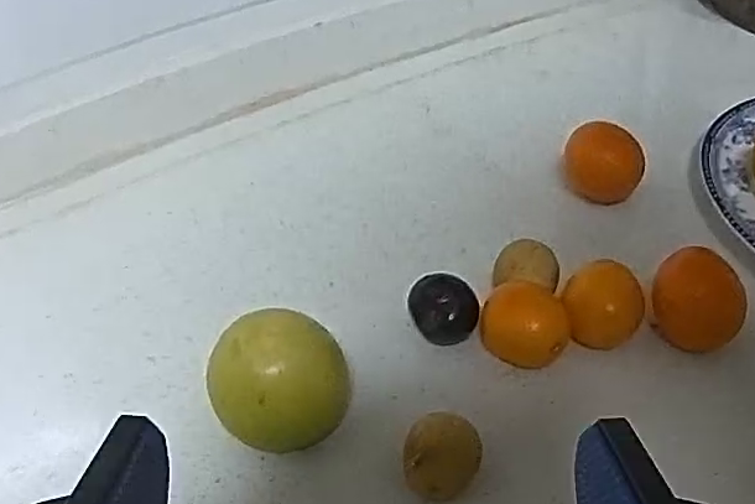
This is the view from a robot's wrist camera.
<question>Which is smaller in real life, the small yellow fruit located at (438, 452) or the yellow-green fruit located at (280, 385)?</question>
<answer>small yellow fruit</answer>
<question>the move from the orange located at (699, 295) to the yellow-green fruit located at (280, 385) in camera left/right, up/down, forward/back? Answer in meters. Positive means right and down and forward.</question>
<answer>-0.149, 0.026, -0.023</answer>
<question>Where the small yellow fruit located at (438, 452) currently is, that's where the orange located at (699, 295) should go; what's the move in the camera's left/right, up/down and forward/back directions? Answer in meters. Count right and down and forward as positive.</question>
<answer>-0.100, 0.045, -0.033</answer>
